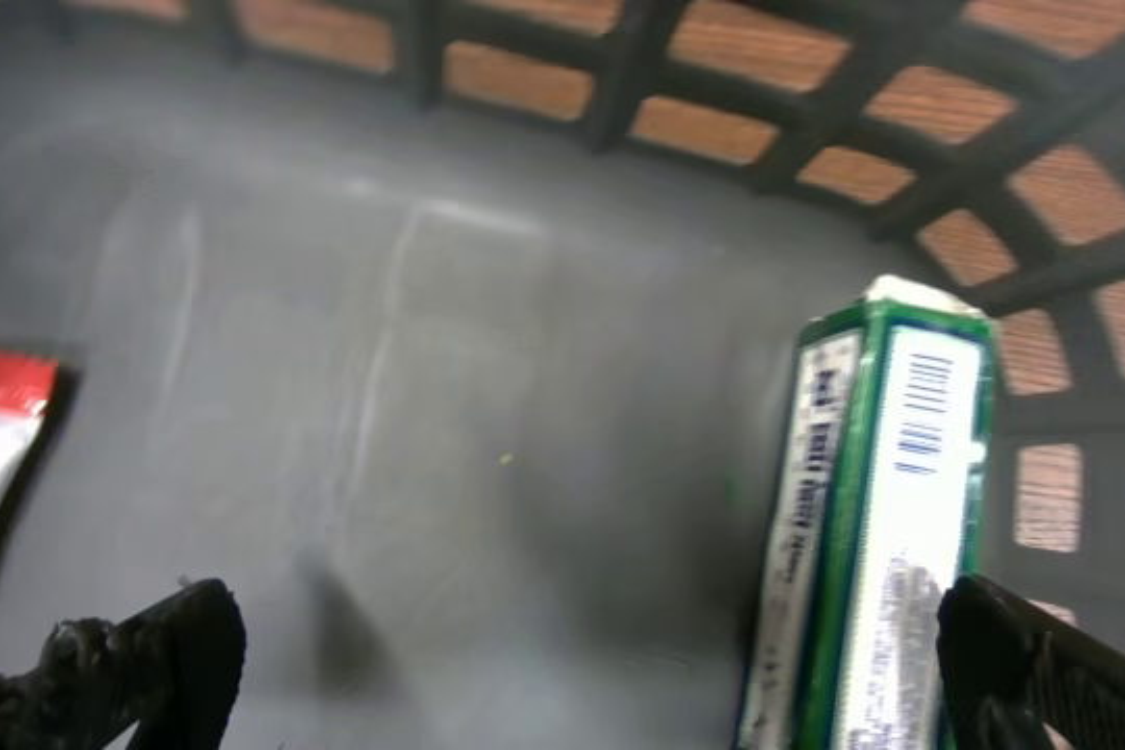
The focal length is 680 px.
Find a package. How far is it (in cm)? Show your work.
Location: (876, 513)
Endpoints: (776, 506), (978, 538)
Size in pixels = √((978 − 776)² + (538 − 506)²) = 205 px
Physical size ≈ 3.6 cm
Depth = focal length × physical size / size in pixels = 680 × 3.6 / 205 = 11.9 cm
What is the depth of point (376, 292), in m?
0.132
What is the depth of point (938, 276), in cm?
13.8
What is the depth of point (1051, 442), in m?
0.127
